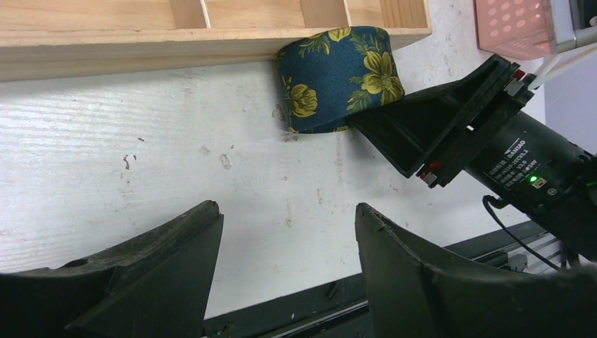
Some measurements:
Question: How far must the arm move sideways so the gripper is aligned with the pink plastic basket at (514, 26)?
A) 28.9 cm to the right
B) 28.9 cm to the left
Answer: A

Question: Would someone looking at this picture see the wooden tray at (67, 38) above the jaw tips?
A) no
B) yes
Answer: B

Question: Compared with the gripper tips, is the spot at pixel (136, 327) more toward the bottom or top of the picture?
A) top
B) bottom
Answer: B

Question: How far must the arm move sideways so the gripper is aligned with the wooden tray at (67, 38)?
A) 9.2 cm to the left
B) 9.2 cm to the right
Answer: A

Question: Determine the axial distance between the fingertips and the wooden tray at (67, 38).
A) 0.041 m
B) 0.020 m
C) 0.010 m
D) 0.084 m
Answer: A

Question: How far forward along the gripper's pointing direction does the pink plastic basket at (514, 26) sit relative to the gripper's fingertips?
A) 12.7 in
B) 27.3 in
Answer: A

